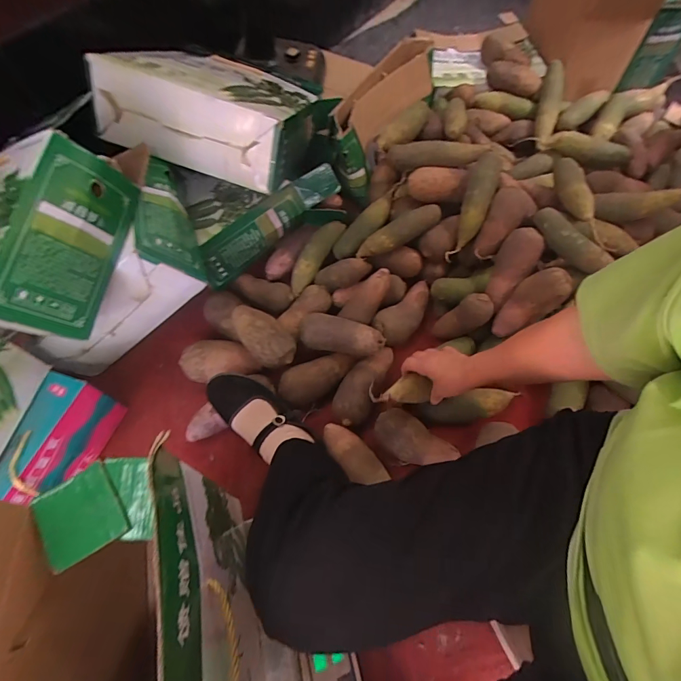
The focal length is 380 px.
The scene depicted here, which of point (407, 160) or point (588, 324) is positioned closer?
point (588, 324)

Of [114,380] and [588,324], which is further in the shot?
[114,380]

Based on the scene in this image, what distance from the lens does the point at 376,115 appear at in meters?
0.95

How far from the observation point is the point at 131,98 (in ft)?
2.19

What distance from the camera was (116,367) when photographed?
0.78 m

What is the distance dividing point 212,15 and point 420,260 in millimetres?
831

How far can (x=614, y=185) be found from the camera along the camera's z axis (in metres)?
0.95

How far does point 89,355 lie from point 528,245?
89.0 centimetres

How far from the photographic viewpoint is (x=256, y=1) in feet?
2.85

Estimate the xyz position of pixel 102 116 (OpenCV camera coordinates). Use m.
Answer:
(-0.440, -0.415, 0.703)

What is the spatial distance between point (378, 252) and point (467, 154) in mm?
288

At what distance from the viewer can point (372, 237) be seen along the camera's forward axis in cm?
82.1

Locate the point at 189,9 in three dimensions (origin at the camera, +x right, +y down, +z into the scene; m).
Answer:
(-0.369, -0.808, 0.929)

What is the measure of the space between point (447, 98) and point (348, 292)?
66.0 centimetres

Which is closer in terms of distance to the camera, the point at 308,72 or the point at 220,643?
the point at 220,643

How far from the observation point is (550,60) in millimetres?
1114

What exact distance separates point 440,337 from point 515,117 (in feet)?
2.54

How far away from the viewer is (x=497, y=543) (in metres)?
0.31

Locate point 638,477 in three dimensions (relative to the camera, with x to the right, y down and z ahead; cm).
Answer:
(18.6, 8.5, 23.7)

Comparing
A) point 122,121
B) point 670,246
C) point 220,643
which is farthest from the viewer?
point 122,121

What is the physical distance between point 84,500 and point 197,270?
0.44m

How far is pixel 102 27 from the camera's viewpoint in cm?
80.1

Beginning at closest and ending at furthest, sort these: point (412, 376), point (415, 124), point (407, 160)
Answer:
point (412, 376)
point (407, 160)
point (415, 124)
